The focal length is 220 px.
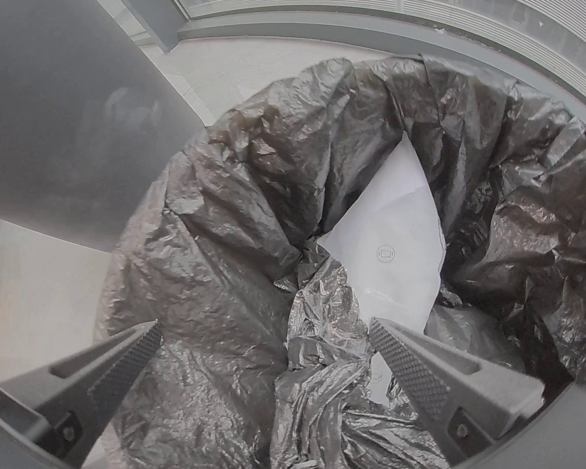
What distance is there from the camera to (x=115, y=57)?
0.462 ft

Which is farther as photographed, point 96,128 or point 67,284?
point 67,284

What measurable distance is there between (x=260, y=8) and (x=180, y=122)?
1.621ft

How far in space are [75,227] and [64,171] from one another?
85 mm

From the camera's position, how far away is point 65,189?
151 millimetres

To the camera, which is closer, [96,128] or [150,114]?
[96,128]

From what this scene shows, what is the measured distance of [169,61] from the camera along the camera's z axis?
550 mm

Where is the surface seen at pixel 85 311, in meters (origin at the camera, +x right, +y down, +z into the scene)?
(-0.490, 0.202, 0.385)

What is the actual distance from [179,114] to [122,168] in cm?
11.3

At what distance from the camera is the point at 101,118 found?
14.9cm

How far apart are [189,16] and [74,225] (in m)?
0.884

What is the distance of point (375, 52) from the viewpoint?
34.2 cm

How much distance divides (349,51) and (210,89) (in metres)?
0.317

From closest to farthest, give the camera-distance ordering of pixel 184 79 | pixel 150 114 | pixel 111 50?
pixel 111 50 → pixel 150 114 → pixel 184 79

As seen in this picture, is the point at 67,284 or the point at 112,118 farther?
the point at 67,284

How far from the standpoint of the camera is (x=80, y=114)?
129 mm

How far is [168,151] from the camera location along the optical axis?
24.0 centimetres

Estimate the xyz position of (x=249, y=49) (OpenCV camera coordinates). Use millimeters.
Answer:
(-95, -461, 439)

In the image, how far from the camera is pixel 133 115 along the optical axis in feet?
0.598

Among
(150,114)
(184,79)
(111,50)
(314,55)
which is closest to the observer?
(111,50)

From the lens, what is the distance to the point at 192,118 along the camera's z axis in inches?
11.24

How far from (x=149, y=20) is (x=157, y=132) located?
738 mm

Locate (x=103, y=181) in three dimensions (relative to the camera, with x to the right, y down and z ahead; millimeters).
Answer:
(-202, -54, 181)
